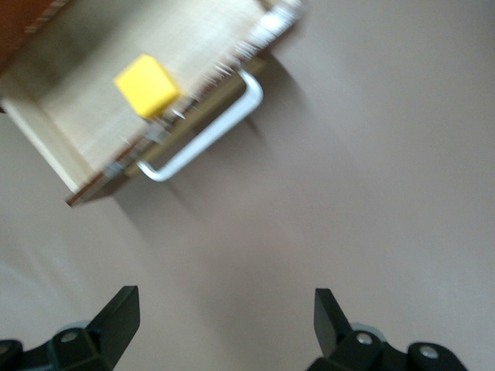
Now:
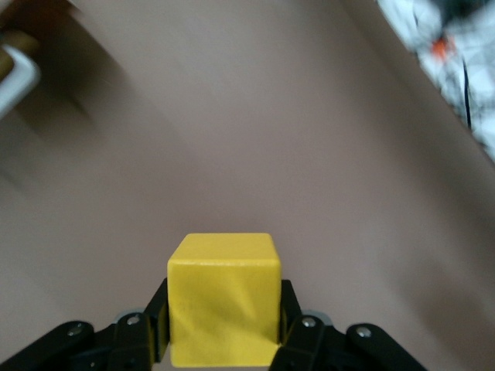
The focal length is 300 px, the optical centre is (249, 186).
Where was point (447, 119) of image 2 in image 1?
out of view
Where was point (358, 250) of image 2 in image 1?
out of view
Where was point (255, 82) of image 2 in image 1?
[454, 113]
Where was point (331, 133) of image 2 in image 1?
out of view
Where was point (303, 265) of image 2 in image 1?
[483, 320]
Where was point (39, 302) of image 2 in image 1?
[190, 315]
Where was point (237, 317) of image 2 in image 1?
out of view
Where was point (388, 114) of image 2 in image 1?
out of view
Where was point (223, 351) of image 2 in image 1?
out of view
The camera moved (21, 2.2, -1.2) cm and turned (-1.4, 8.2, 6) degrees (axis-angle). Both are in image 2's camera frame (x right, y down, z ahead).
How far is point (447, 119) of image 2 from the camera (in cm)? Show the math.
In image 1: out of view, so can't triangulate
Depth by eye ≈ 48.2 cm
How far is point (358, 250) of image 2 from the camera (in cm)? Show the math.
In image 1: out of view, so can't triangulate
Depth by eye ≈ 50.6 cm
